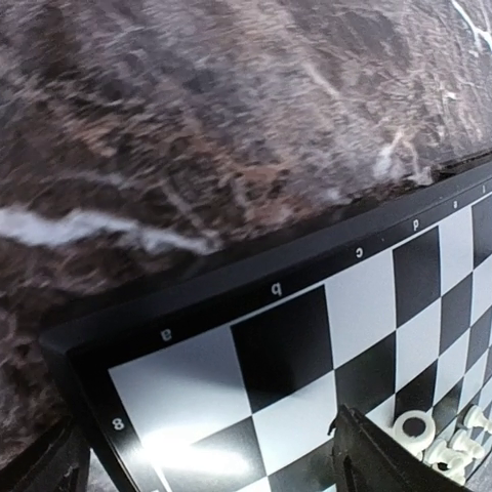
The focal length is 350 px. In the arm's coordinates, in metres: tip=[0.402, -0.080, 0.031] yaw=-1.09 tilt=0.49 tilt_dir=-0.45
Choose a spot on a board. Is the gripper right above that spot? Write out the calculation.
Board: at (217, 399)
Spot straight below the gripper: (211, 433)
Gap right in the picture ≈ 0.002 m
Gap up in the picture ≈ 0.011 m
Picture right, in the arm's axes = (cos(yaw), sin(yaw)) = (cos(-1.09), sin(-1.09)) = (0.462, -0.887)
Picture up, in the arm's axes = (-sin(yaw), cos(yaw)) = (0.887, 0.462)
Move = gap right × picture right + gap up × picture up = 0.002 × (0.462, -0.887) + 0.011 × (0.887, 0.462) = (0.011, 0.003) m
Goal = tip + move = (0.402, -0.080) + (0.011, 0.003) = (0.413, -0.077) m
Distance to move = √(0.011² + 0.003²) = 0.011 m
Lined up (within 0.02 m)? 0.011 < 0.02, so yes
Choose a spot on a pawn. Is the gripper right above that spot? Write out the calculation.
Pawn: at (475, 419)
Spot straight below the gripper: (211, 433)
Gap right in the picture ≈ 0.182 m
Gap up in the picture ≈ -0.069 m (measured in the arm's xy plane; from this camera angle, the point appears above the landing spot)
Picture right, in the arm's axes = (cos(yaw), sin(yaw)) = (cos(-1.09), sin(-1.09)) = (0.462, -0.887)
Picture up, in the arm's axes = (-sin(yaw), cos(yaw)) = (0.887, 0.462)
Move = gap right × picture right + gap up × picture up = 0.182 × (0.462, -0.887) + (-0.069) × (0.887, 0.462) = (0.023, -0.193) m
Goal = tip + move = (0.402, -0.080) + (0.023, -0.193) = (0.425, -0.273) m
Distance to move = √(0.023² + (-0.193)²) = 0.194 m
Lined up (within 0.02 m)? 0.194 ≥ 0.02, so no
